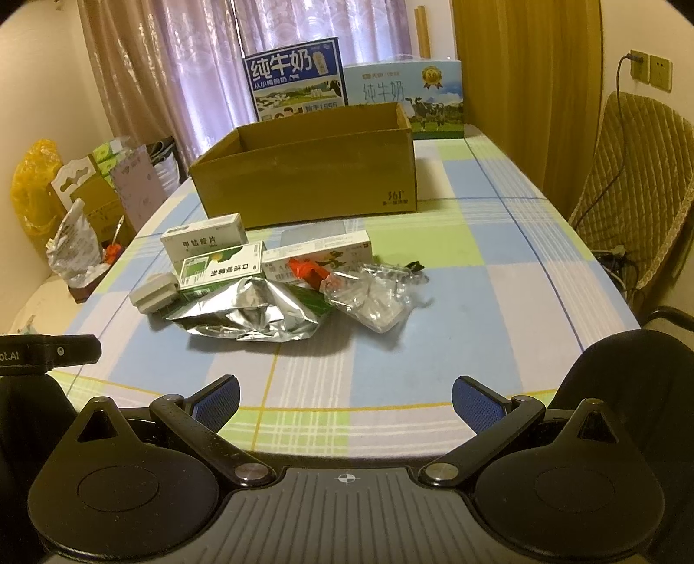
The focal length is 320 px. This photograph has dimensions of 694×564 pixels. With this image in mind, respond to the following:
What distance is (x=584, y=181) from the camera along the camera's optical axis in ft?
2.805

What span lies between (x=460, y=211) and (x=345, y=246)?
0.684 ft

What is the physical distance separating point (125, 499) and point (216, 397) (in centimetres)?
6.4

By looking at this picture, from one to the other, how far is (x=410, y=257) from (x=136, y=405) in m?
0.361

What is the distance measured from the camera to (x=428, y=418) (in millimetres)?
239

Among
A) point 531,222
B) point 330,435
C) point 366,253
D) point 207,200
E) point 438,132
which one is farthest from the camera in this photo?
point 438,132

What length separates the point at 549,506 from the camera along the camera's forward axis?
1.60 inches

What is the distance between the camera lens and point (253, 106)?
2.199ft

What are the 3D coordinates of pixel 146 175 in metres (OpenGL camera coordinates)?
(-0.979, 0.610, -1.285)

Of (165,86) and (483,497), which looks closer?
(483,497)

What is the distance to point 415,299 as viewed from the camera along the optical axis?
1.109ft

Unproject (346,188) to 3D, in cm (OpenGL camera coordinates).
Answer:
(0.0, 16.1, -44.9)

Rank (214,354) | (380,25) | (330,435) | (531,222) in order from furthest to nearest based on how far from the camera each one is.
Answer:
(380,25)
(531,222)
(214,354)
(330,435)

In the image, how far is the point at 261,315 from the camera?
302 millimetres

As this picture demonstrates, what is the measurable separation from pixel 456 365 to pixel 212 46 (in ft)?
6.050

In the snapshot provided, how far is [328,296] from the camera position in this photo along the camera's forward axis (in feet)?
0.951

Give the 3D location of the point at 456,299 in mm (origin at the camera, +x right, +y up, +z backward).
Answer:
(115, 1, -328)

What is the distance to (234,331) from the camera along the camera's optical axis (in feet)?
1.007

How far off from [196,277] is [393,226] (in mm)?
275

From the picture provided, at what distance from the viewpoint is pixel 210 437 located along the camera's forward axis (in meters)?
0.068

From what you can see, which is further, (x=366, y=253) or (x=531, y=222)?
(x=531, y=222)

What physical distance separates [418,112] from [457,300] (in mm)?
557

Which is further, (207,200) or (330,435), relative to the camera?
(207,200)
